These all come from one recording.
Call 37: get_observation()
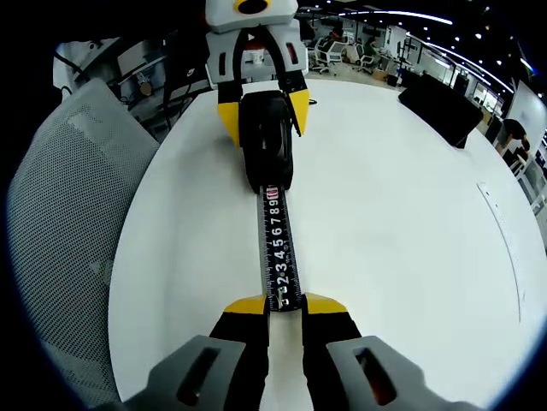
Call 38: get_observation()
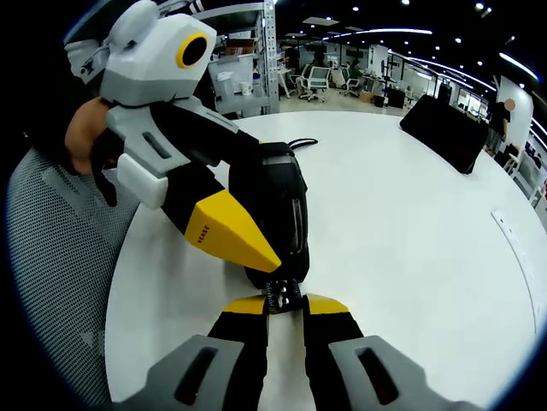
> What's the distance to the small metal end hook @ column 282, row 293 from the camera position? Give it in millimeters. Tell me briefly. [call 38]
It's roughly 112 millimetres from the lens.
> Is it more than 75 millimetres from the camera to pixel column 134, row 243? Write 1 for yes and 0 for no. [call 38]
1
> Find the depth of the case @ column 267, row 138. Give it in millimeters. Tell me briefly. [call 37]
Estimated at 146 millimetres.
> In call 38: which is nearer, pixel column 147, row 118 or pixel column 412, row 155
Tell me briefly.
That would be pixel column 147, row 118.
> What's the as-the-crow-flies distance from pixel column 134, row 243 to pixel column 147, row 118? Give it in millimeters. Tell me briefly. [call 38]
About 160 millimetres apart.
